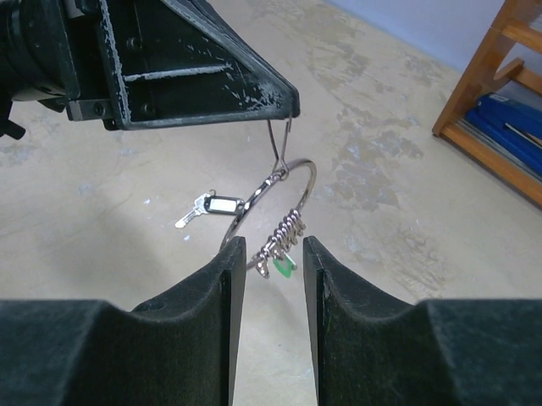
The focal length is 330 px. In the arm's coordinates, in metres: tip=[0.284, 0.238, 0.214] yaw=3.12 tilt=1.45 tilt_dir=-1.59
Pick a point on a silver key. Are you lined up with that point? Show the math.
Silver key: pixel (198, 211)
Spot straight below the gripper: (276, 334)
Gap right in the image ≈ -0.091 m
Gap up in the image ≈ 0.136 m
Image right, in the arm's axes = (cos(yaw), sin(yaw)) = (cos(3.12), sin(3.12)) = (-1.000, 0.022)
Image up, in the arm's axes = (-sin(yaw), cos(yaw)) = (-0.022, -1.000)
Move = gap right * image right + gap up * image up = -0.091 * (-1.000, 0.022) + 0.136 * (-0.022, -1.000) = (0.088, -0.138) m
Goal = tip + move = (0.284, 0.238) + (0.088, -0.138) = (0.372, 0.100) m
Distance to move = sqrt(0.088^2 + (-0.138)^2) = 0.164 m
Lined up (within 0.02 m)? 0.164 >= 0.02, so no
